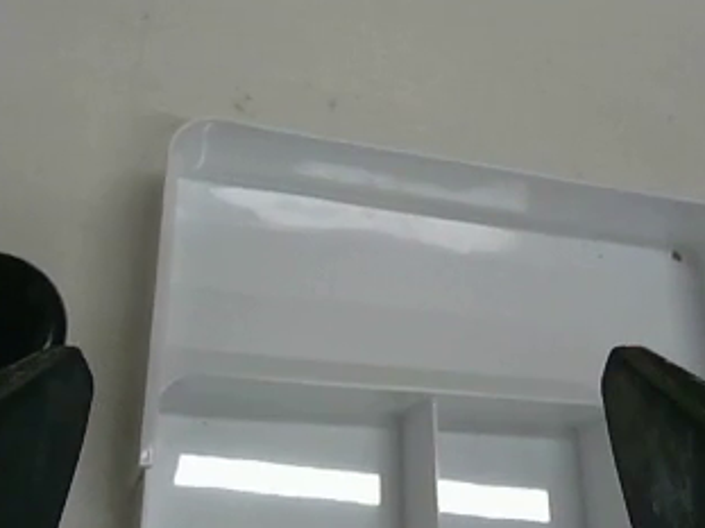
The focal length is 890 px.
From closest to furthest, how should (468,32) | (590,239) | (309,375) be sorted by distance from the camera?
(309,375)
(590,239)
(468,32)

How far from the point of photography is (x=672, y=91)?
487mm

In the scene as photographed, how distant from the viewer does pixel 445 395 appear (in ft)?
1.081

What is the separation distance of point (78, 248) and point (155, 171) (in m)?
0.047

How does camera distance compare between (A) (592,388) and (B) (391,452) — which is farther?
(A) (592,388)

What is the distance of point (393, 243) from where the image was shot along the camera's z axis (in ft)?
1.276

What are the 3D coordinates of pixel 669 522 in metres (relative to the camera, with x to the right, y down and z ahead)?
(0.043, 0.035, 0.117)

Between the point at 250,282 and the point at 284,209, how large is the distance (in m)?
0.037

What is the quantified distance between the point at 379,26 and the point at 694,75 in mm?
191

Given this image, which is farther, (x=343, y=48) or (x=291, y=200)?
(x=343, y=48)

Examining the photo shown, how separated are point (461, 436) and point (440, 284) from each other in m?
0.068

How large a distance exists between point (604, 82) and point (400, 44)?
0.385ft

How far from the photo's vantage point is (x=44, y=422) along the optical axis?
13.3cm

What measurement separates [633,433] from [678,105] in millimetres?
394

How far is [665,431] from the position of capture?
11.9 cm

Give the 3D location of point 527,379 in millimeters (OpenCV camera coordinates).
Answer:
(76, 50, 382)

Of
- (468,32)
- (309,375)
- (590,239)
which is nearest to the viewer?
(309,375)

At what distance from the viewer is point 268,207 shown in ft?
1.236

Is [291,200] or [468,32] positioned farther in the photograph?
[468,32]

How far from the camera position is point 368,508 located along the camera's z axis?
0.337 m

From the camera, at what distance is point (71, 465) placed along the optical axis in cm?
14.5

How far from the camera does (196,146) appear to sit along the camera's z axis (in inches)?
13.77

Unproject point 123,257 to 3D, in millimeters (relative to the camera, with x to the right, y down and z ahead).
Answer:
(-90, -3, 351)
